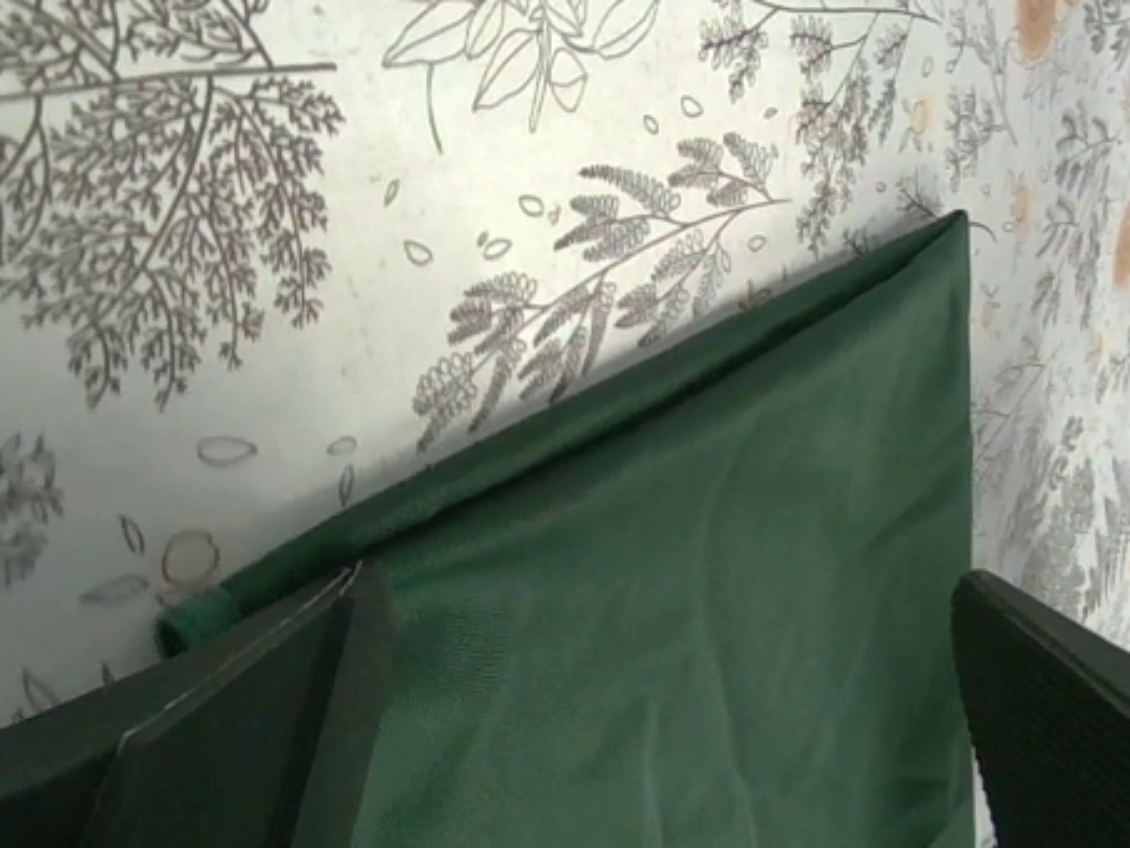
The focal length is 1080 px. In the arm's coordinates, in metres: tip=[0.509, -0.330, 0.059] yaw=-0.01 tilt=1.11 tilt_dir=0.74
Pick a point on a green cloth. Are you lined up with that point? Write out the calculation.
Green cloth: pixel (662, 844)
Spot straight below the gripper: (478, 537)
Error right in the image ~ 0.055 m
Error up in the image ~ -0.084 m
Image right, in the arm's axes = (cos(yaw), sin(yaw)) = (cos(-0.01), sin(-0.01)) = (1.000, -0.010)
Image up, in the arm's axes = (-sin(yaw), cos(yaw)) = (0.010, 1.000)
Move = error right * image right + error up * image up = 0.055 * (1.000, -0.010) + (-0.084) * (0.010, 1.000) = (0.054, -0.085) m
Target = tip + move = (0.509, -0.330) + (0.054, -0.085) = (0.563, -0.415) m
Distance to move = sqrt(0.054**2 + (-0.085)**2) = 0.101 m
Lined up (within 0.02 m)? 0.101 >= 0.02, so no
